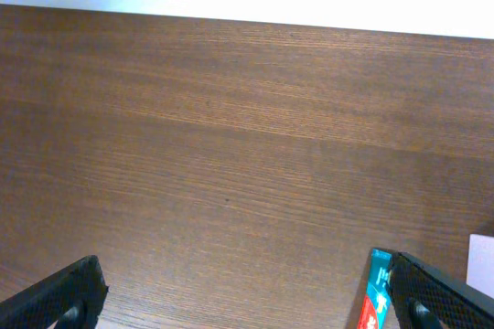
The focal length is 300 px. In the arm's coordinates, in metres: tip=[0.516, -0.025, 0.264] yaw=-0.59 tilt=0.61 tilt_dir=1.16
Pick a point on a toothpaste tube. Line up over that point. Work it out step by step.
Toothpaste tube: pixel (378, 301)
Going straight down, the gripper lands at: (274, 224)
Error right in the picture ≈ 0.114 m
Error up in the picture ≈ -0.080 m
Picture right, in the arm's axes = (cos(yaw), sin(yaw)) = (cos(-0.59), sin(-0.59)) = (0.831, -0.556)
Picture up, in the arm's axes = (-sin(yaw), cos(yaw)) = (0.556, 0.831)
Move = error right × picture right + error up × picture up = 0.114 × (0.831, -0.556) + (-0.080) × (0.556, 0.831) = (0.050, -0.130) m
Target = tip + move = (0.516, -0.025) + (0.050, -0.130) = (0.566, -0.155) m
Distance to move = √(0.050² + (-0.130)²) = 0.139 m
Lined up to begin with (within 0.02 m)? 0.139 ≥ 0.02, so no
